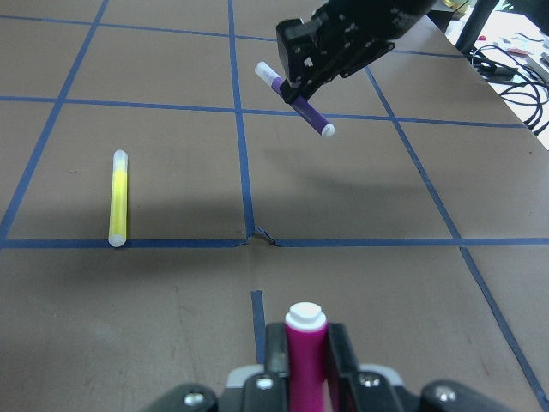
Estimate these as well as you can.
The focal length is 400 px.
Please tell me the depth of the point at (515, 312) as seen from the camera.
Around 0.397m.
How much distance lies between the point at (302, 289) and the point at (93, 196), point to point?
Around 0.241m.
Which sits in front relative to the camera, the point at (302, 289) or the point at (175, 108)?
The point at (302, 289).
